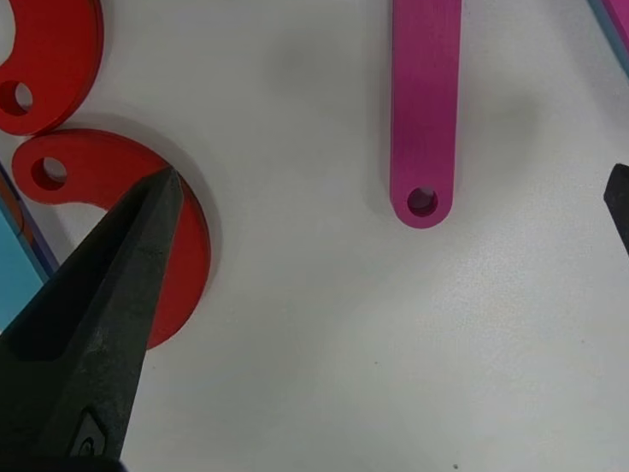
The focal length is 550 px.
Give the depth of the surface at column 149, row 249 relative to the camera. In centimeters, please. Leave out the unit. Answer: 10.5
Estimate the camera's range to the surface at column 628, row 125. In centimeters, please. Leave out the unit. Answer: 15.7
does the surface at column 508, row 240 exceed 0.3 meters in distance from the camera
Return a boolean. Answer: False
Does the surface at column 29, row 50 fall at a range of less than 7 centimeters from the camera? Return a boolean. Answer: False
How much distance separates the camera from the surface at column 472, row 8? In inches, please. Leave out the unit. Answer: 5.8
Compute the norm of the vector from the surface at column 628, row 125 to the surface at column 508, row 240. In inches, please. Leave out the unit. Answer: 2.0
